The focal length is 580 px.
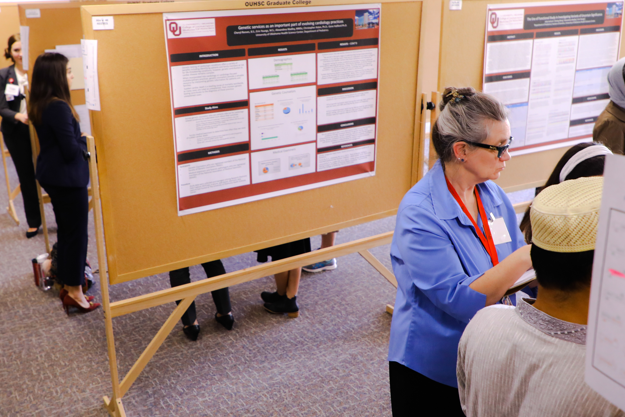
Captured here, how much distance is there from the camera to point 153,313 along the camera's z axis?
12.1ft

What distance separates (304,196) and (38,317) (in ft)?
6.65

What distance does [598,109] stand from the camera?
3.45 meters

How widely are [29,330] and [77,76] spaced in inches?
66.3

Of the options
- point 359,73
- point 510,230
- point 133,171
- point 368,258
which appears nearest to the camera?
point 510,230

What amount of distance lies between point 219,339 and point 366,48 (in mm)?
1827

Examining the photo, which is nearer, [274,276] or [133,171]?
[133,171]

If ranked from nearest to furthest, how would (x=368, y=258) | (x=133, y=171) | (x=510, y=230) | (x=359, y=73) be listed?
(x=510, y=230) < (x=133, y=171) < (x=359, y=73) < (x=368, y=258)

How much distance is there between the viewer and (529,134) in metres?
3.23

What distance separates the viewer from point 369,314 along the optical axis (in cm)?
366

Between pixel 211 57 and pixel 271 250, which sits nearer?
pixel 211 57

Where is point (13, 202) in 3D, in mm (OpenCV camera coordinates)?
(-3012, -63, 5699)

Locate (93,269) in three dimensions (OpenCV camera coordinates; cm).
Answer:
(-160, 45, 419)

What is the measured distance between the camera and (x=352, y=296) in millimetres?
3886

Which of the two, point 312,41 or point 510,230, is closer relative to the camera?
point 510,230

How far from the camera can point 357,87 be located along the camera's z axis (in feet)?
9.05

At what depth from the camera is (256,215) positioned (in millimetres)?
2644

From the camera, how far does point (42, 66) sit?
323cm

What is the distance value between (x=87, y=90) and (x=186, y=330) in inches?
66.1

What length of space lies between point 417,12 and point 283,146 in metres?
0.97

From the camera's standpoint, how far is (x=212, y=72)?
7.64 ft

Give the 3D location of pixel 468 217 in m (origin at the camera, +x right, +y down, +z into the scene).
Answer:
(0.44, 0.02, 1.67)

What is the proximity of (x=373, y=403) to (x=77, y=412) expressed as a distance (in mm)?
1407
